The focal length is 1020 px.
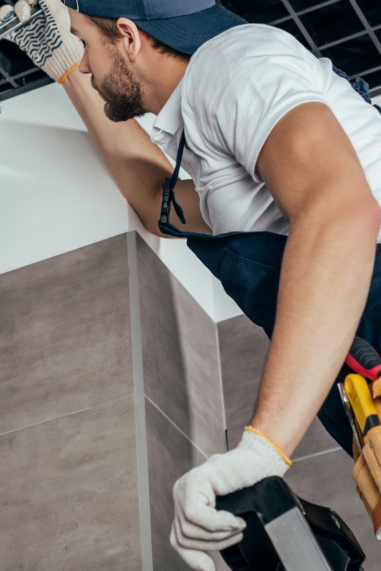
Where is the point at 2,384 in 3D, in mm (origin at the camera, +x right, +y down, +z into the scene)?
(-424, 224, 2297)

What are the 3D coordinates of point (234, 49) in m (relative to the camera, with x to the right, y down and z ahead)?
(0.06, -0.32, 1.37)

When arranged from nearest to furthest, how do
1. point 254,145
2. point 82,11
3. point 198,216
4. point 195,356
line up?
point 254,145 → point 82,11 → point 198,216 → point 195,356

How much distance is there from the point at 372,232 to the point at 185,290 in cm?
146

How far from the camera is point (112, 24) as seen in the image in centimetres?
159

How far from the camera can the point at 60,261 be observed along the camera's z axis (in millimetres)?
2400

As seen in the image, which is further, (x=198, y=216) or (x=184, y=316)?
(x=184, y=316)

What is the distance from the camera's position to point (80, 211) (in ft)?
8.04

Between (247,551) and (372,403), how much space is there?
23cm

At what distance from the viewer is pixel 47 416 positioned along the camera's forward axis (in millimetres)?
2214

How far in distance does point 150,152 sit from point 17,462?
0.76m

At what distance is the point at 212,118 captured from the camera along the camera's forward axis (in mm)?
1374

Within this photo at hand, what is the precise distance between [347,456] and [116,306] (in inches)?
25.5

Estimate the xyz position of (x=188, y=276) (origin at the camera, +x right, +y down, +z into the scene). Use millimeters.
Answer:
(-4, -24, 2677)

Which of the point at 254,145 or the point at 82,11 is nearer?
the point at 254,145

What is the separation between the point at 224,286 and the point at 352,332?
33 cm

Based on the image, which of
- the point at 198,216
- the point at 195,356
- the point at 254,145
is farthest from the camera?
the point at 195,356

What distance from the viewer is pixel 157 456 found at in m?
2.13

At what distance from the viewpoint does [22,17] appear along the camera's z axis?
90.5 inches

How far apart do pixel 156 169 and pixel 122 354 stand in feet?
1.47

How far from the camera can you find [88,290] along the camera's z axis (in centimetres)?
233

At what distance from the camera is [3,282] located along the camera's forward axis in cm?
242

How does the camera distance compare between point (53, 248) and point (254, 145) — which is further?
point (53, 248)
